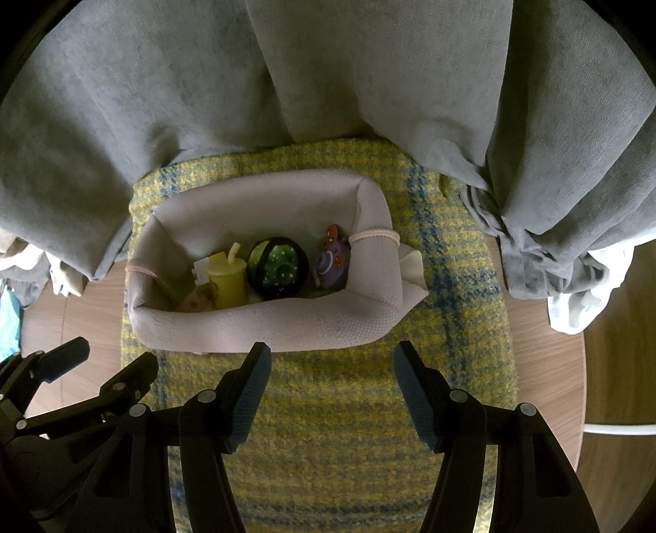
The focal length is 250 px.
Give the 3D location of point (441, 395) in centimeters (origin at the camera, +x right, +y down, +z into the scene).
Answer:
(3.6, 3.8, 7.1)

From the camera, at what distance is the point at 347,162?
29.8 centimetres

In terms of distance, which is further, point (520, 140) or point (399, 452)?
point (399, 452)

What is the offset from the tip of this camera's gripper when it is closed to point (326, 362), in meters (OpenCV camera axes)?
(-0.007, 0.048, 0.122)

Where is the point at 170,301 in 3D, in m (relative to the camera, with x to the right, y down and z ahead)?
(-0.160, 0.021, 0.213)

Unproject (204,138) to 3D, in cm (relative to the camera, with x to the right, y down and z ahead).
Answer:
(-15.4, -17.1, 24.1)

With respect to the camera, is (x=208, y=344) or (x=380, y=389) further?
(x=380, y=389)

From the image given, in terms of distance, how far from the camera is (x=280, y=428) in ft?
0.751

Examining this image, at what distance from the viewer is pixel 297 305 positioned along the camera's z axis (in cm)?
17.1

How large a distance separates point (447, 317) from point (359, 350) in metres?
0.107

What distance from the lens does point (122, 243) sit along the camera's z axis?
29.6 centimetres

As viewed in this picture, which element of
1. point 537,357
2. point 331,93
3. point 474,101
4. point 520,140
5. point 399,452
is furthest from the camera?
point 537,357

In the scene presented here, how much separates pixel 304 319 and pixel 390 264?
0.237 ft

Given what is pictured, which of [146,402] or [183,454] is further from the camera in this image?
[146,402]

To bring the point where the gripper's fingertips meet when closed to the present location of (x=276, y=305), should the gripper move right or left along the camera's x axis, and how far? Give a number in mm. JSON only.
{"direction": "left", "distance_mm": 39}

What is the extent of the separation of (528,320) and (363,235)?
0.272 meters

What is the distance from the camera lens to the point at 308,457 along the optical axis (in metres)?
0.218

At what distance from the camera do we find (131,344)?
25.4 cm

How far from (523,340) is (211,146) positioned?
48.1 cm

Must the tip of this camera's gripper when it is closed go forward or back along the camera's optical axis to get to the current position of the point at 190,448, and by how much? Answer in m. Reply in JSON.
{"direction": "back", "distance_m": 0.078}

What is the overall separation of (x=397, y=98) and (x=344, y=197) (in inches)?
3.90

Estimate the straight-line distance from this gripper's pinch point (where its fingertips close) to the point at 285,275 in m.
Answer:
0.116

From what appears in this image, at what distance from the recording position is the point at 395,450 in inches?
8.63

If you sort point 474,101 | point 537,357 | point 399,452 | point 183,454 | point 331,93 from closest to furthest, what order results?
point 183,454 < point 474,101 < point 331,93 < point 399,452 < point 537,357

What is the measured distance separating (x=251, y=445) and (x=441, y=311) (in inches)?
10.22

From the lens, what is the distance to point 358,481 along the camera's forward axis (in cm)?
20.7

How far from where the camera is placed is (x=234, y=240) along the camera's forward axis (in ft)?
0.819
